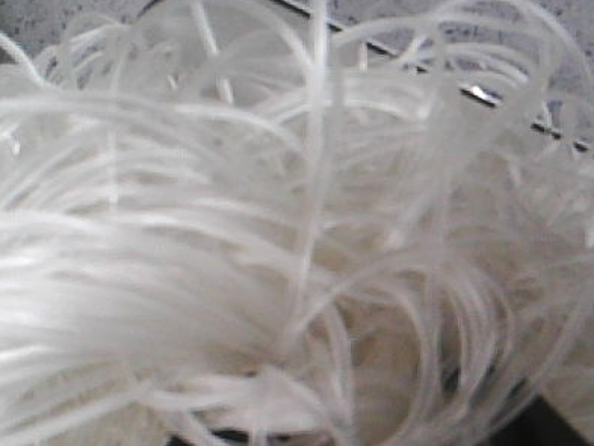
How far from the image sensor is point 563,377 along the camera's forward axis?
4.00 inches

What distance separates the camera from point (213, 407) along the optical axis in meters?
0.095

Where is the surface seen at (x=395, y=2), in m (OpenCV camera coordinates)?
(0.029, -0.065, 0.219)

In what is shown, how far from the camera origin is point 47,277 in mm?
110

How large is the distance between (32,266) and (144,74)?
0.284 feet

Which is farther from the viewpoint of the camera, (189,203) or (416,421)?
(189,203)

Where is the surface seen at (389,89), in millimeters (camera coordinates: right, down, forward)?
(15, -22, 121)

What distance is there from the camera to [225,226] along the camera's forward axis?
0.106m

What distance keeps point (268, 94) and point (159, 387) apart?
62 mm

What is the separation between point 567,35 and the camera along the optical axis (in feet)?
0.704

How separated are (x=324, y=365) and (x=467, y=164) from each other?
41 millimetres

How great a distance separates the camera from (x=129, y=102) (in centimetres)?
12.1

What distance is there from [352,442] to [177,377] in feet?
0.092

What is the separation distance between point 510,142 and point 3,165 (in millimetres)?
86

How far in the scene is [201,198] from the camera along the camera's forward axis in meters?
0.110

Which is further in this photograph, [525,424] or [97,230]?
[97,230]

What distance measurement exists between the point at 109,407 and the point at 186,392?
13mm

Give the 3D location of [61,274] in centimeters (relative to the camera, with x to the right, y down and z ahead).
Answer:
(-3.4, 0.7, 11.0)

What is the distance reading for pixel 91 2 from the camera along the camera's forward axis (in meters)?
0.220

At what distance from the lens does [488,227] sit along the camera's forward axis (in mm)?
107

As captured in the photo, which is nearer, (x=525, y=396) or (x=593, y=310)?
(x=525, y=396)
